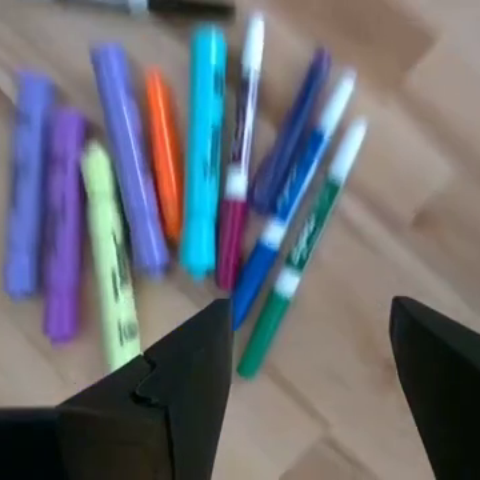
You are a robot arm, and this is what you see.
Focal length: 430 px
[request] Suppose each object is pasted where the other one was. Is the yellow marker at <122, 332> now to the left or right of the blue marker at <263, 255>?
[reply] right
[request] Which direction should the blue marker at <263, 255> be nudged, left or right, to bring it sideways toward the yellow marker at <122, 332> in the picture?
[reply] left
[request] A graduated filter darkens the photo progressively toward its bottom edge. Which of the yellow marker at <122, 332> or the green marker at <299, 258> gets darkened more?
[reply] the yellow marker
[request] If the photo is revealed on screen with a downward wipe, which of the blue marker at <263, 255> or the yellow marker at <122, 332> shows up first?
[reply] the blue marker
